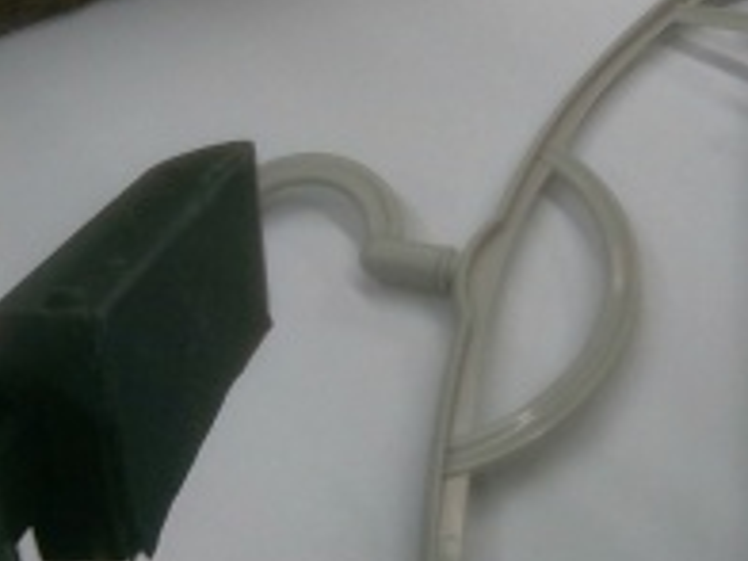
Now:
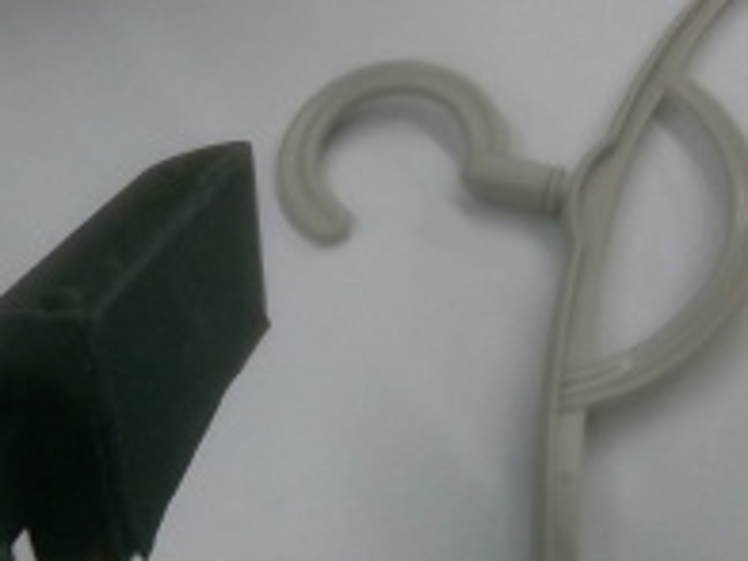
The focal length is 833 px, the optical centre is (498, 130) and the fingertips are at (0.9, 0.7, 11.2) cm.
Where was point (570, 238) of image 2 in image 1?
[459, 313]
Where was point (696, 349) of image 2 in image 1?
[574, 410]
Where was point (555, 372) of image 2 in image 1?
[442, 440]
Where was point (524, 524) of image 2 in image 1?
out of view
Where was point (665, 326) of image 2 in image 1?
[547, 389]
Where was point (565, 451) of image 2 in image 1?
[450, 514]
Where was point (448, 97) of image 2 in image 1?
[348, 186]
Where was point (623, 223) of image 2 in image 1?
[511, 294]
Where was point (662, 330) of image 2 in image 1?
[544, 392]
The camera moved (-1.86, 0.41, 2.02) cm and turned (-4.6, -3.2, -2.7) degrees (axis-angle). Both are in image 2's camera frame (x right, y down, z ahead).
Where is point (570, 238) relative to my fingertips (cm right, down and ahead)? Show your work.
Same point in image 1: (459, 313)
Lens distortion: small
With the camera's turn undone = (459, 313) rotated by (4.6, 3.2, 2.7) degrees = (499, 243)
Disparity in x = 499 − 570 = -71 px
Pixels from centre = 499 − 498 = 1 px
Depth = (focal length × move right − pixels from centre × move ahead) / disparity = (833 × (-1.86) − 1 × 2.02) / (-71) = (-1549.38 − 2.02) / (-71) = -1551.4 / (-71) = 21.9 cm
Right of the camera = (x − centre x) × depth / focal length = (570 − 498) × 21.9 / 833 = 1.9 cm
Down from the camera = (y − centre y) × depth / focal length = (238 − 130) × 21.9 / 833 = 2.8 cm
From the fingertips = (right, down, depth) − fingertips = (1.9, 2.8, 21.9) − (0.9, 0.7, 11.2) = (1.0, 2.1, 10.7) cm
If I closed now, would that point be between the fingertips? no
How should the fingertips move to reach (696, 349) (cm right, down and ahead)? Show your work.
Same point in image 1: (574, 410)
Lens distortion: small
With the camera's turn undone = (574, 410) rotated by (4.6, 3.2, 2.7) degrees = (607, 343)
Disparity in x = 607 − 696 = -89 px
Pixels from centre = 607 − 498 = 109 px
Depth = (focal length × move right − pixels from centre × move ahead) / disparity = (833 × (-1.86) − 109 × 2.02) / (-89) = (-1549.38 − 220.18) / (-89) = -1769.56 / (-89) = 19.9 cm
Right of the camera = (x − centre x) × depth / focal length = (696 − 498) × 19.9 / 833 = 4.7 cm
Down from the camera = (y − centre y) × depth / focal length = (349 − 130) × 19.9 / 833 = 5.2 cm
From the fingertips = (right, down, depth) − fingertips = (4.7, 5.2, 19.9) − (0.9, 0.7, 11.2) = (3.8, 4.5, 8.7) cm
If I closed now, would that point be between the fingertips? no
